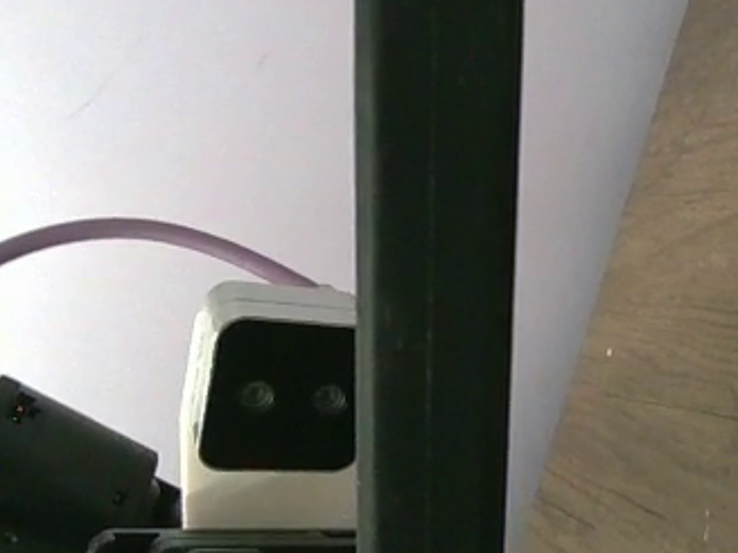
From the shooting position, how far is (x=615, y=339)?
620 mm

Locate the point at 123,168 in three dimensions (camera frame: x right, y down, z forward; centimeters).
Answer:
(-18.7, -8.2, 69.0)

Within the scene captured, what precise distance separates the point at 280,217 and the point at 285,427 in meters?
0.50

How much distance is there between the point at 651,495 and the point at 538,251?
0.28m

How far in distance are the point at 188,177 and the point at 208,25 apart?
0.385 feet

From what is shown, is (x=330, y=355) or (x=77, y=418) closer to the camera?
(x=330, y=355)

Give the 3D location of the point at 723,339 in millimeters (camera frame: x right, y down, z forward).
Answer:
(200, 36, 484)

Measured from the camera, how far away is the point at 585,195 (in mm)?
742

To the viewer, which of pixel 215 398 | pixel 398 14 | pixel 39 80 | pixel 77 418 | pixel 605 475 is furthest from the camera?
pixel 39 80

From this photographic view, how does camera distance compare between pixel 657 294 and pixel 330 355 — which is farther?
pixel 657 294

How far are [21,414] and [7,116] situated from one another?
46.2cm

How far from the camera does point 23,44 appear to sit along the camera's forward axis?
0.68 meters

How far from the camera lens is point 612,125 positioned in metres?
0.74

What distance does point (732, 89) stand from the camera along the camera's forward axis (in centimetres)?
56.7

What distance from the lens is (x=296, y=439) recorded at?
0.714 feet

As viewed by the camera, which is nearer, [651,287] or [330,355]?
[330,355]

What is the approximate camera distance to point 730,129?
0.55m

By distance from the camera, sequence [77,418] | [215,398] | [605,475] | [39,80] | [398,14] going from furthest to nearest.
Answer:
[39,80] → [605,475] → [77,418] → [215,398] → [398,14]

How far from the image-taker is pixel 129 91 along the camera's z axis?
0.69m

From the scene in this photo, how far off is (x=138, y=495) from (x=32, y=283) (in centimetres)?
44.0

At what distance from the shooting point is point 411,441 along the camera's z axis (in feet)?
0.21

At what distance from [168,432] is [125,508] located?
0.43 metres

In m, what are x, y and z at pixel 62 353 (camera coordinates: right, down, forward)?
(-0.234, 0.060, 0.682)
